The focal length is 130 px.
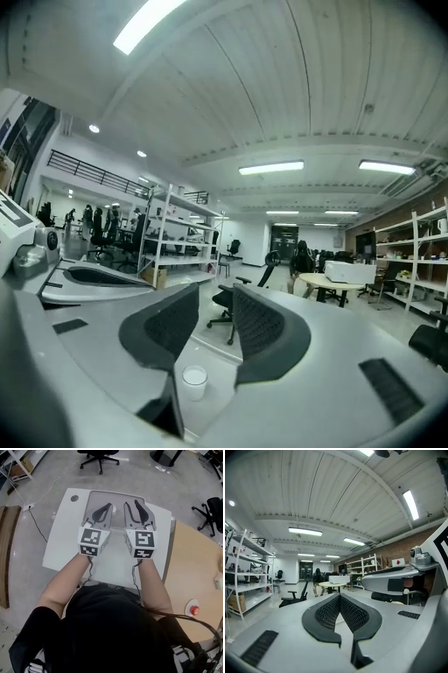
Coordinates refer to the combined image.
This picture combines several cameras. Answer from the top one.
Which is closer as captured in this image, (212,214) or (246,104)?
(246,104)

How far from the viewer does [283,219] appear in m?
5.669

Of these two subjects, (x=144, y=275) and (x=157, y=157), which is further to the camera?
(x=157, y=157)

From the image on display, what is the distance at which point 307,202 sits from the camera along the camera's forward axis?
4.429 metres

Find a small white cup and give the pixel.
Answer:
[194, 381]

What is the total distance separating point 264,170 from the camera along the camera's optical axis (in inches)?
89.06

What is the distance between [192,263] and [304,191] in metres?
3.447

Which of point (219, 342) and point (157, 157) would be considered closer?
point (219, 342)

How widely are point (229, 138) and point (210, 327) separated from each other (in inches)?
113.16

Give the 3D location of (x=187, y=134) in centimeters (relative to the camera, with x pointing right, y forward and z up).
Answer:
(-62.7, 200.5, 158.3)

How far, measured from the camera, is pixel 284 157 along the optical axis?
233.7 centimetres

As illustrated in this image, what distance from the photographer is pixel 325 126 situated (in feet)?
4.554

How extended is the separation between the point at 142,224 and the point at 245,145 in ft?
8.495

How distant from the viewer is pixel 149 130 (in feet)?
6.152

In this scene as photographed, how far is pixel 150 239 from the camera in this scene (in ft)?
6.987

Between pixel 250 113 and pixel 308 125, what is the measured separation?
877mm

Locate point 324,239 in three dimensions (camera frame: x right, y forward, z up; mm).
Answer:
(4456, 5123, -694)

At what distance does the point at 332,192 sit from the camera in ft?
9.720
